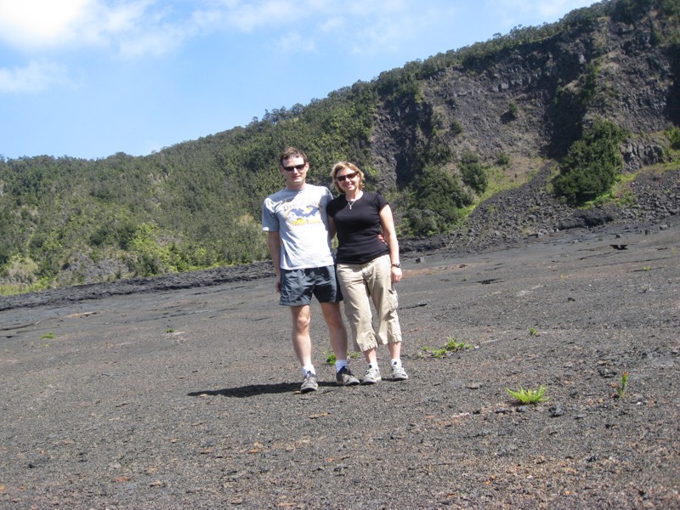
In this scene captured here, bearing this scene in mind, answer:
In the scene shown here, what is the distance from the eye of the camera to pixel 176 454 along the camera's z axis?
13.3 feet

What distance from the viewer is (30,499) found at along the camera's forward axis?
11.6ft

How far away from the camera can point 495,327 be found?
26.7ft

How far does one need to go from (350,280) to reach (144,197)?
64216 millimetres

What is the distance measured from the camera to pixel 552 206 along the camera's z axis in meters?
41.4

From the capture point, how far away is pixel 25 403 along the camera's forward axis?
690 centimetres

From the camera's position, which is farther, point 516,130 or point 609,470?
point 516,130

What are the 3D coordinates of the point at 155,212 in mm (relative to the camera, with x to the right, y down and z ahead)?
(-17133, -3996, 63943)

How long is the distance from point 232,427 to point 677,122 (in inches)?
1910

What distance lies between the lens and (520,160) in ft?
170

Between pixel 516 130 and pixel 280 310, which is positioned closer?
pixel 280 310

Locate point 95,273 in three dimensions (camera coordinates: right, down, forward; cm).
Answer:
(-1953, 146, 5480)

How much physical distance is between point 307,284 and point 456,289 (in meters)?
11.3

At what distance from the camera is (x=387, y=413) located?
14.4ft

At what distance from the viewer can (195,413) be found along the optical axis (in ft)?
16.8

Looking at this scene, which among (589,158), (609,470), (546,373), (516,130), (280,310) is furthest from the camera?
(516,130)

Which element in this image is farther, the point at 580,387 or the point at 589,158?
the point at 589,158

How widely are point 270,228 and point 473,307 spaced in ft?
20.4

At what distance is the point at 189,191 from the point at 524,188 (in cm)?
3462

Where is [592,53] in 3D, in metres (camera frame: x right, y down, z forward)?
(18.72, -14.89, 51.48)

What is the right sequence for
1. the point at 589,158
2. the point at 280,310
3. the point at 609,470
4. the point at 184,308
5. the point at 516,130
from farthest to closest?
the point at 516,130, the point at 589,158, the point at 184,308, the point at 280,310, the point at 609,470

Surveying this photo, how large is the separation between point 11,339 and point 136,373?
1136 centimetres

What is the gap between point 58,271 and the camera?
181ft
